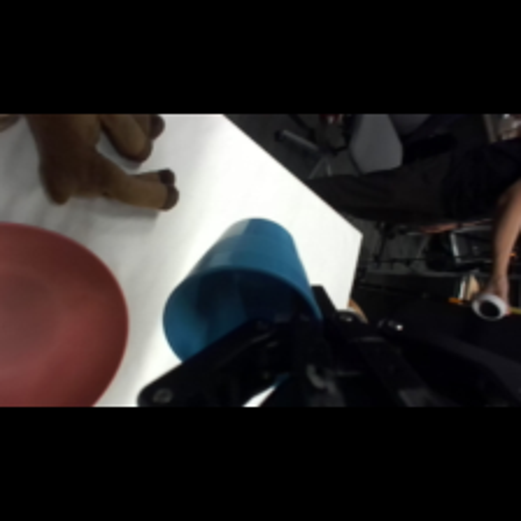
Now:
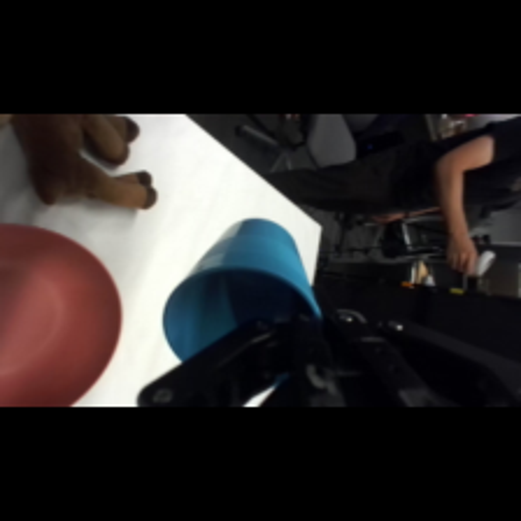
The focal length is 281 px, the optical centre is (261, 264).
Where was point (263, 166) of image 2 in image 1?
[303, 171]
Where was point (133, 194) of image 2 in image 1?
[152, 193]
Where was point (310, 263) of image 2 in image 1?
[347, 274]
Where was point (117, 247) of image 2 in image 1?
[134, 252]
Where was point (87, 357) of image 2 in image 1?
[90, 374]
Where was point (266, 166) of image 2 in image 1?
[305, 171]
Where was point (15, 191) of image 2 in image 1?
[26, 189]
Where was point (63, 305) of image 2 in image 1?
[71, 314]
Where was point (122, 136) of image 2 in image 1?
[145, 130]
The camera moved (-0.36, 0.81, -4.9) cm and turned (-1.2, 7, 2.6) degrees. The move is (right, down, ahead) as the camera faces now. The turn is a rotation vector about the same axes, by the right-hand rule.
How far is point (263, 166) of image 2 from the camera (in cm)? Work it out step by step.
In image 1: (303, 171)
Lens distortion: small
Corrected for the turn = (303, 171) rotated by (1.2, -7, -2.6) degrees = (264, 164)
Parallax in y = 164 - 166 = -2 px, too small to triangulate
Depth by eye ≈ 165.3 cm
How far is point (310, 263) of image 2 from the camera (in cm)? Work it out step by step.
In image 1: (347, 274)
Lens distortion: small
Corrected for the turn = (347, 274) rotated by (1.2, -7, -2.6) degrees = (311, 265)
Parallax in y = 265 - 263 = 2 px, too small to triangulate
Depth by eye ≈ 69.3 cm
